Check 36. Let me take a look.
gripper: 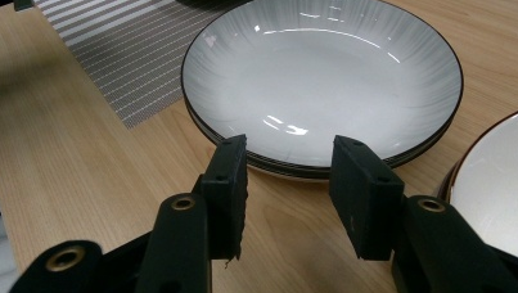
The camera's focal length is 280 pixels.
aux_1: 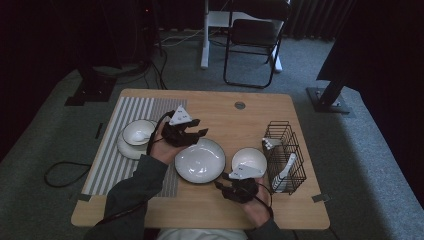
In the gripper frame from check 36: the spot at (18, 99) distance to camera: 242 mm
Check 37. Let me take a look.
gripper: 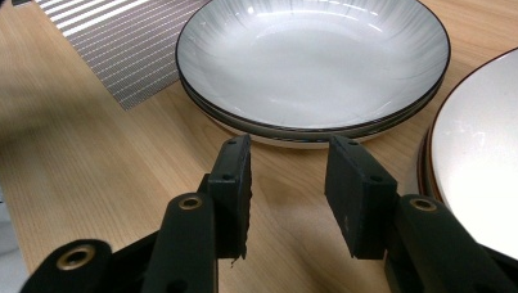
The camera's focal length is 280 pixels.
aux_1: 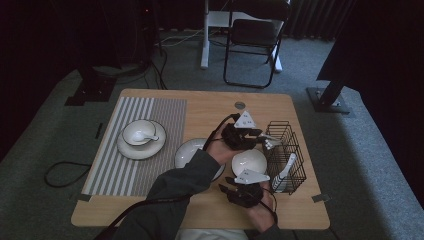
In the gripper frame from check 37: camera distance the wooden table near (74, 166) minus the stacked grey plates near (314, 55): -32 mm
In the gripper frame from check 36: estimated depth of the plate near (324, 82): 211 mm
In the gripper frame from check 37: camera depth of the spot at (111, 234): 156 mm
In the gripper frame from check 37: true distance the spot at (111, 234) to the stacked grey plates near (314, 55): 186 mm
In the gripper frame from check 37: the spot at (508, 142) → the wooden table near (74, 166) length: 232 mm
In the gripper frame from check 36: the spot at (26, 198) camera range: 182 mm
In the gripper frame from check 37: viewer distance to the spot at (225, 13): 231 mm
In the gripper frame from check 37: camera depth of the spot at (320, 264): 137 mm
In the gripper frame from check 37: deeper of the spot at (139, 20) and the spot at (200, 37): the spot at (139, 20)
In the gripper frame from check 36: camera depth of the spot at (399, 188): 71 mm
